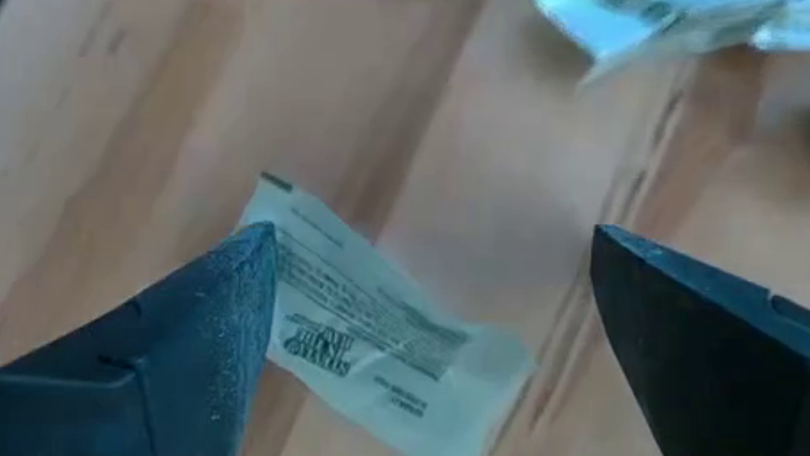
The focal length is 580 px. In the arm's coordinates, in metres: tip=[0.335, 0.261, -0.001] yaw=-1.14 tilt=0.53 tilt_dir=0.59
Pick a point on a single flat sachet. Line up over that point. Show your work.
Single flat sachet: pixel (369, 321)
Going straight down, the gripper lands at: (443, 245)
Error right in the image ≈ -0.014 m
Error up in the image ≈ -0.014 m
Image right, in the arm's axes = (cos(yaw), sin(yaw)) = (cos(-1.14), sin(-1.14)) = (0.418, -0.909)
Image up, in the arm's axes = (-sin(yaw), cos(yaw)) = (0.909, 0.418)
Move = error right × image right + error up × image up = -0.014 × (0.418, -0.909) + (-0.014) × (0.909, 0.418) = (-0.019, 0.007) m
Goal = tip + move = (0.335, 0.261) + (-0.019, 0.007) = (0.316, 0.268) m
Distance to move = √((-0.019)² + 0.007²) = 0.02025 m
Lined up before the move (within 0.02 m)? 0.02025 ≥ 0.02, so no
